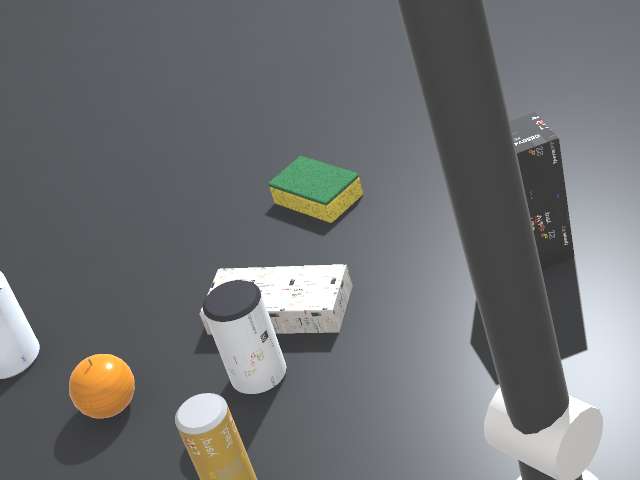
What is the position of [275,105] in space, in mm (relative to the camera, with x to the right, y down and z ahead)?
(-69, -207, 1837)

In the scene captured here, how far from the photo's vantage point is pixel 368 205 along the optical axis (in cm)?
158.0

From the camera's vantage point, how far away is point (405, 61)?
1.850 metres

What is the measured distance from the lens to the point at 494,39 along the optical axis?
183.9cm

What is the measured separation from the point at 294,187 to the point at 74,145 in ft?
1.537

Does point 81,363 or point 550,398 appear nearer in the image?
point 550,398

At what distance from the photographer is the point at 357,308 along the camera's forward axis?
142.4 cm

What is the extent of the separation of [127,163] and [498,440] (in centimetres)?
93.5

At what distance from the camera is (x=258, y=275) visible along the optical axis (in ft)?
4.781

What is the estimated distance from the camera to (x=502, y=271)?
2.903 feet

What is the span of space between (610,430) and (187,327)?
0.539m

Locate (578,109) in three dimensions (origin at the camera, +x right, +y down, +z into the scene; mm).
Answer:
(356, -180, 1640)

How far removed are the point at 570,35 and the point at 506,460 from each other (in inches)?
32.50

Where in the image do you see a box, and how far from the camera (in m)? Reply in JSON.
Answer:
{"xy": [296, 295], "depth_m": 1.411}

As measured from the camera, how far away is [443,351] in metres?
1.333

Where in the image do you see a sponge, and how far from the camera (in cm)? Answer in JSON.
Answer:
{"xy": [316, 188], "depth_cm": 157.5}

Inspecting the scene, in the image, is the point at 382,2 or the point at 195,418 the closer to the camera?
the point at 195,418

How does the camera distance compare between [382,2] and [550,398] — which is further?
[382,2]

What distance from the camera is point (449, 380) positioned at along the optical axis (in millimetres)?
1296
